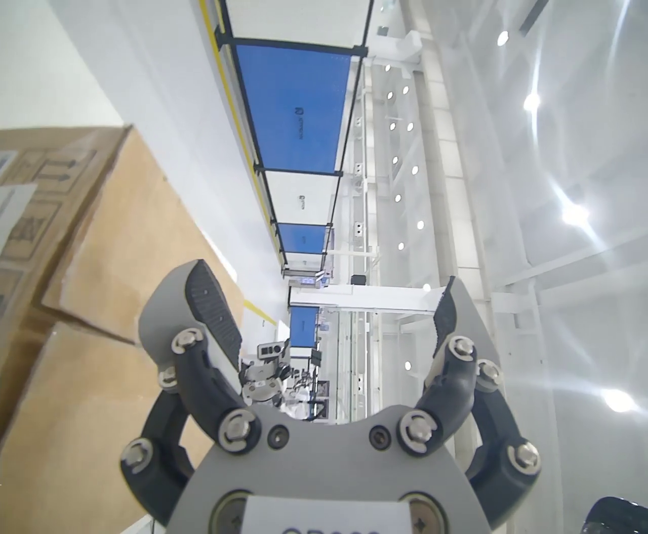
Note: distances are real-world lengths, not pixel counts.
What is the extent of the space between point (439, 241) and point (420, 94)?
3.946 m

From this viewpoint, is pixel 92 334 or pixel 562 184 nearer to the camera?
pixel 92 334

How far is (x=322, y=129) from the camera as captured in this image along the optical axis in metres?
2.485

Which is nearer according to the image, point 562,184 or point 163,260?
point 163,260

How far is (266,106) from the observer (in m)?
2.246

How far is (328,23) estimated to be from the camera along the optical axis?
1621mm

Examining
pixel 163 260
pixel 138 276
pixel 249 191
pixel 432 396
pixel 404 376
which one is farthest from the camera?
pixel 404 376

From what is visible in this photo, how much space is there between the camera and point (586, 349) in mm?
2941

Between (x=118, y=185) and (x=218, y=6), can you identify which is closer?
(x=118, y=185)

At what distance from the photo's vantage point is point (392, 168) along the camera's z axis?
6.915 metres

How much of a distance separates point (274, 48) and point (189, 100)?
831mm

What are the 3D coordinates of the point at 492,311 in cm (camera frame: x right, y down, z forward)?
(325.2, 88.6, 472.2)

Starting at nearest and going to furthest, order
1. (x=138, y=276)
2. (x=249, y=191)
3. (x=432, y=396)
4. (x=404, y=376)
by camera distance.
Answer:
(x=432, y=396)
(x=138, y=276)
(x=249, y=191)
(x=404, y=376)

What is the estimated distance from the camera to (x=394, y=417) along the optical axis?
0.060 meters

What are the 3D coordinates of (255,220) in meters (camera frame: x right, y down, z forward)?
(-1.014, -0.653, 3.319)

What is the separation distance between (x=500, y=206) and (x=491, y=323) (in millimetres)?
2276

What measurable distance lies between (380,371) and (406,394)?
88.5 centimetres

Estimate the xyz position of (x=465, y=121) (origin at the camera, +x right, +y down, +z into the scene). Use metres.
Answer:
(2.916, -3.134, 5.020)

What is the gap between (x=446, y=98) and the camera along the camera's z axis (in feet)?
17.796

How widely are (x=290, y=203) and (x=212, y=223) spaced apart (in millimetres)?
1817

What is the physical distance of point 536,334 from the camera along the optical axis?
3777 millimetres

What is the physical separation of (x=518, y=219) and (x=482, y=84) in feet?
9.377

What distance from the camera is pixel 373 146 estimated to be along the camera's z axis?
7000mm
